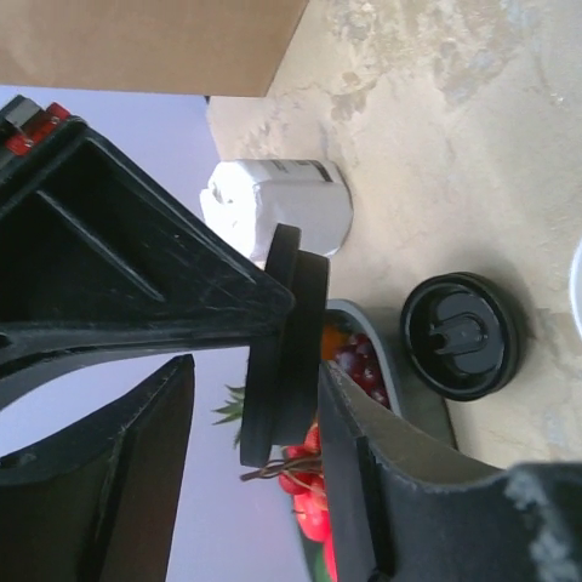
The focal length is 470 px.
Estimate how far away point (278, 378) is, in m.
0.139
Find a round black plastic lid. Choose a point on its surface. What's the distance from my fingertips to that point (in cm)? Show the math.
Where the fingertips would meet: at (255, 373), depth ≈ 14.8 cm
Round black plastic lid: at (461, 326), depth ≈ 33.6 cm
Forward = object depth − fingertip depth = 33.6 − 14.8 = 18.8 cm
Right of the fingertips ≈ 13.6 cm
Down from the fingertips ≈ -0.2 cm
Distance = √(forward² + right² + down²) = √(18.8² + 13.6² + (-0.2)²) = 23.2 cm
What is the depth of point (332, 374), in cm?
12.9
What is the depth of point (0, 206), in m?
0.132
